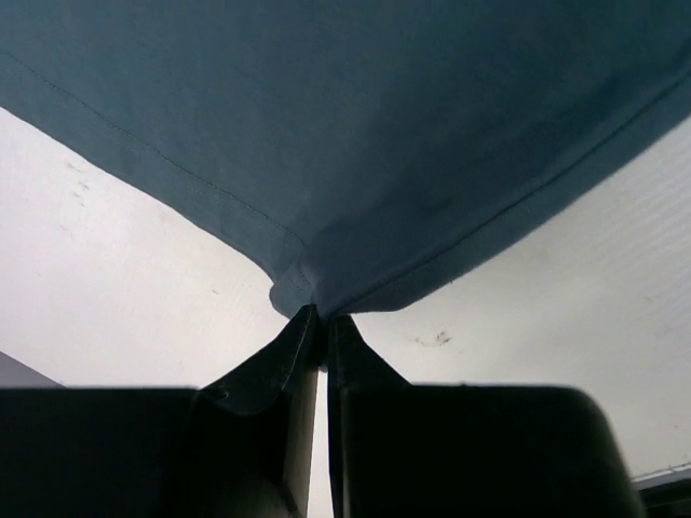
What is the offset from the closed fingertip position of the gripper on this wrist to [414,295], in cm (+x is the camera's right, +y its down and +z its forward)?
(3.6, -0.5, 2.5)

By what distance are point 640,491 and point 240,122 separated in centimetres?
28.3

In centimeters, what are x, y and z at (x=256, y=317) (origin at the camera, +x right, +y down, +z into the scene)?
(-4.6, 2.8, 22.9)

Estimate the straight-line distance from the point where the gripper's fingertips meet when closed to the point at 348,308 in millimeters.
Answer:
15

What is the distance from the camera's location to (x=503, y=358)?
0.647 feet

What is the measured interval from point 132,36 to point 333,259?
0.110 meters

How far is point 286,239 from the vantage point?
7.37 inches

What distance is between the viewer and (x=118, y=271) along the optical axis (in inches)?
9.38

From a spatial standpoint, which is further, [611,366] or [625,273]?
[611,366]

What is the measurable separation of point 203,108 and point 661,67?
147mm

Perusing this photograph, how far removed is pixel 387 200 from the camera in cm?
16.2

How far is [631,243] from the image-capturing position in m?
0.147

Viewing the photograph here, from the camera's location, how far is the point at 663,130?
0.403ft

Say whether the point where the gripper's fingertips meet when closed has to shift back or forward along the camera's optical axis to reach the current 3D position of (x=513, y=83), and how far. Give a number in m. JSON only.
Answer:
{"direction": "back", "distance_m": 0.023}

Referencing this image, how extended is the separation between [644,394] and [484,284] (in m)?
0.093

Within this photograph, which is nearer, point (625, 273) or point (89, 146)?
point (625, 273)

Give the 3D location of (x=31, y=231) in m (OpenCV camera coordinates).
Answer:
(-0.176, -0.020, 0.238)

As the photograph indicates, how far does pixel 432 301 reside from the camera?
188mm

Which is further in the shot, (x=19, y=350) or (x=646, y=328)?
(x=19, y=350)

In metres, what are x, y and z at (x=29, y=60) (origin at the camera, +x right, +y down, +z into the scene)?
(-0.126, -0.083, 0.169)

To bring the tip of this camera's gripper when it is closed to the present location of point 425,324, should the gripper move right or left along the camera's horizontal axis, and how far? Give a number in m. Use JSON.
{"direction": "right", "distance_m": 0.045}

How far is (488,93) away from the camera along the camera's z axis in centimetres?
13.0

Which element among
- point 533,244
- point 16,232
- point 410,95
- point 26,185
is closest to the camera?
point 410,95

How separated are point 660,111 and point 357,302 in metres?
0.113

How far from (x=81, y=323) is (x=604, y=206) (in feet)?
1.010

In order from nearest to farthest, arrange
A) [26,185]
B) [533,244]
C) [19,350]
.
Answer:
[533,244]
[26,185]
[19,350]

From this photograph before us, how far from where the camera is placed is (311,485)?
3.56 inches
